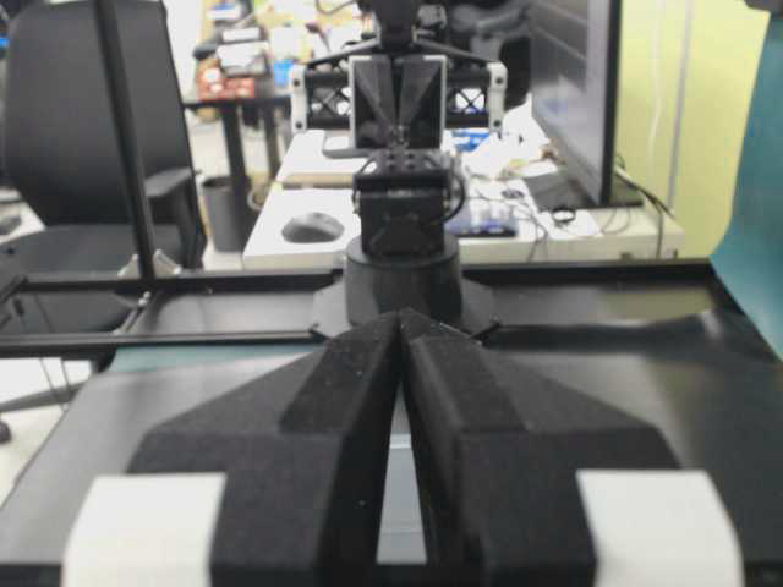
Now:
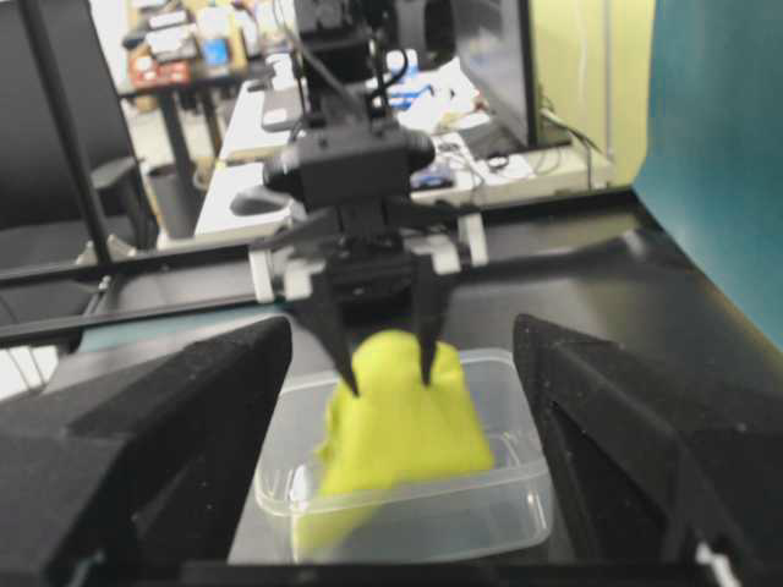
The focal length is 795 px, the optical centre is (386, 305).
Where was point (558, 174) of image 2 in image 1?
[626, 236]
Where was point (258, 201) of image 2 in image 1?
[311, 229]
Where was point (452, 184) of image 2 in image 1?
[513, 233]
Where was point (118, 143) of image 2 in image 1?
[176, 153]
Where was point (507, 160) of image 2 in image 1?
[573, 215]
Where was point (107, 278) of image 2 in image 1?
[147, 293]
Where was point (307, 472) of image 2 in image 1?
hidden
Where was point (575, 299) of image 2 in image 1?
[643, 379]
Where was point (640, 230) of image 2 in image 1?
[718, 311]
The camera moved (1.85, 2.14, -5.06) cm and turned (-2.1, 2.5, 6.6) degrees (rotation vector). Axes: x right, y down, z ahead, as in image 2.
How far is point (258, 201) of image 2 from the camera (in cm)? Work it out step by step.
Same point in image 1: (311, 229)
Lens distortion: small
With the camera's turn undone = (311, 229) rotated by (2.1, -2.5, -6.6) degrees = (266, 210)
Shift in y = 210 - 201 = 9 px, too small to triangulate
Depth by eye ≈ 126.1 cm
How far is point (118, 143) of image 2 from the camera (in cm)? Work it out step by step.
Same point in image 1: (176, 153)
Lens distortion: small
With the camera's turn undone = (176, 153) rotated by (2.1, -2.5, -6.6) degrees = (119, 148)
Shift in y = 148 - 143 = 5 px, too small to triangulate
Depth by eye ≈ 167.1 cm
